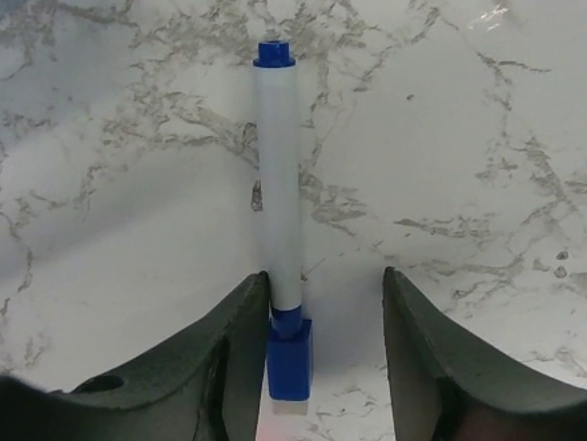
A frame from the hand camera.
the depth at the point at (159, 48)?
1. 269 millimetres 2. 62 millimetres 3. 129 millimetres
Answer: 3. 129 millimetres
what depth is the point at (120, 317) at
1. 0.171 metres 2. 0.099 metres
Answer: 1. 0.171 metres
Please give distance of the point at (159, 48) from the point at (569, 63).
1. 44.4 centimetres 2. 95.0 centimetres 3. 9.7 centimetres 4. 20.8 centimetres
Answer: 3. 9.7 centimetres
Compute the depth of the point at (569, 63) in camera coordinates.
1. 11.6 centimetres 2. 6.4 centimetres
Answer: 1. 11.6 centimetres
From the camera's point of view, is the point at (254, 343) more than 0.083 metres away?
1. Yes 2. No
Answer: 1. Yes
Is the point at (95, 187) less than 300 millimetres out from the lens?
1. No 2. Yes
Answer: 2. Yes
